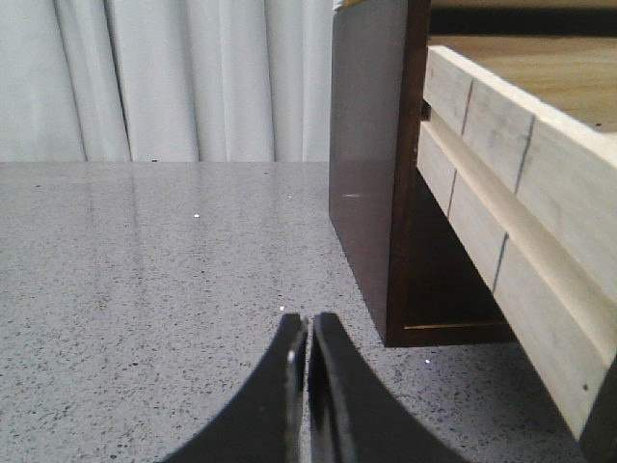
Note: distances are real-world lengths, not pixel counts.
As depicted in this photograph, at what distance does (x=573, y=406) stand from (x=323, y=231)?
367mm

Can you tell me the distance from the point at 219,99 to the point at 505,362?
1.906ft

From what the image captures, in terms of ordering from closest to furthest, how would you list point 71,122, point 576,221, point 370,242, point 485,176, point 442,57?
point 576,221, point 485,176, point 442,57, point 370,242, point 71,122

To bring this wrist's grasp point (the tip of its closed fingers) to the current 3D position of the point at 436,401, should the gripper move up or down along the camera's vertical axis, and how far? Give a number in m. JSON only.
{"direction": "down", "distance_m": 0.066}

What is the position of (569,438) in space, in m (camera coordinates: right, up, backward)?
(0.123, -0.107, -0.227)

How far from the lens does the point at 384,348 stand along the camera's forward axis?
293 mm

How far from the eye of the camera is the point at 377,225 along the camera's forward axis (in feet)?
0.99

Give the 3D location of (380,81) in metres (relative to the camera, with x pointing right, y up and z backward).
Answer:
(0.043, 0.078, -0.286)

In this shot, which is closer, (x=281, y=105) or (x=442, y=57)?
(x=442, y=57)

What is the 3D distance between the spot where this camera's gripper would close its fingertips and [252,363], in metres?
0.18

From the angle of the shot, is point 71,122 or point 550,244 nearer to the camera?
point 550,244

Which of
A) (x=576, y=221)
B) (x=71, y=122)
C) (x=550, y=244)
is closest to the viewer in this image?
(x=576, y=221)

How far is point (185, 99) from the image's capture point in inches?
28.67

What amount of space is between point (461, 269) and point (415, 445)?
0.765 feet

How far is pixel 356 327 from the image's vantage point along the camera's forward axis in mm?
315

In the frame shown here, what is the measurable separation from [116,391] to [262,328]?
9.4 centimetres

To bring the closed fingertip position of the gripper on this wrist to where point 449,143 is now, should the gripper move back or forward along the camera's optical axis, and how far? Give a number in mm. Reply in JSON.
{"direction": "forward", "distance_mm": 104}

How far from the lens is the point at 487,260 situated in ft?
0.55

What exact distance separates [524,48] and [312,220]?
27.6 cm

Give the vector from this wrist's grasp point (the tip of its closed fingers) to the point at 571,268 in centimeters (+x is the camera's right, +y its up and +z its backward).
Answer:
(6.9, 1.8, -1.0)

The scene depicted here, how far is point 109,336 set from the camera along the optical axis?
0.31 m

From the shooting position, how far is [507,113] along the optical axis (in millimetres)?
147

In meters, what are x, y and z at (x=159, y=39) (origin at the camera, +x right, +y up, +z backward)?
(-0.216, 0.251, -0.693)

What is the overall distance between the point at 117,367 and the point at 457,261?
0.682 ft

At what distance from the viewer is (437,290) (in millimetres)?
289

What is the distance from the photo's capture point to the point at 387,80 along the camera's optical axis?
0.27 metres

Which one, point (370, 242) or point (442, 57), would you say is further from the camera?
point (370, 242)
